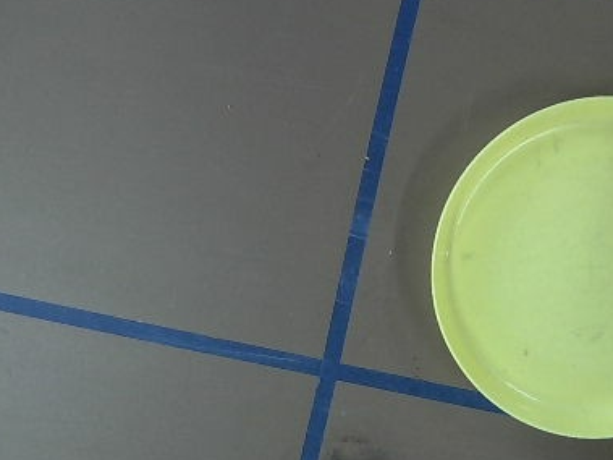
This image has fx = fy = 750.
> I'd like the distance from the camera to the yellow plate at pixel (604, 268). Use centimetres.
About 41 cm.
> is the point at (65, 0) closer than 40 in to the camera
Yep.
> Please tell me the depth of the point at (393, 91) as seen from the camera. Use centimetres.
Looks like 41 cm.
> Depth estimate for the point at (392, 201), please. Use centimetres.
The camera is 41 cm from the point at (392, 201).
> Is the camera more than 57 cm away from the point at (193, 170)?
Nope.
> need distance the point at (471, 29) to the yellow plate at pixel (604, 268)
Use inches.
Approximately 6 in.
